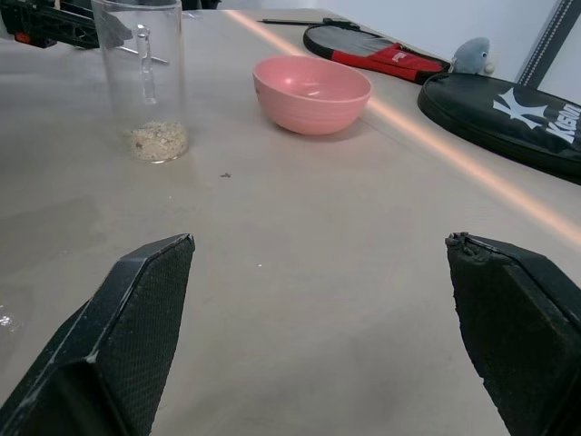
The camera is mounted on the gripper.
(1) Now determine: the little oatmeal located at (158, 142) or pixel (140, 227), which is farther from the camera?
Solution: The little oatmeal located at (158, 142)
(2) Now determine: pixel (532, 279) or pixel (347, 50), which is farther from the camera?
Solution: Pixel (347, 50)
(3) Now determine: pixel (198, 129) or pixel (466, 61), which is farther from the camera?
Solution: Pixel (466, 61)
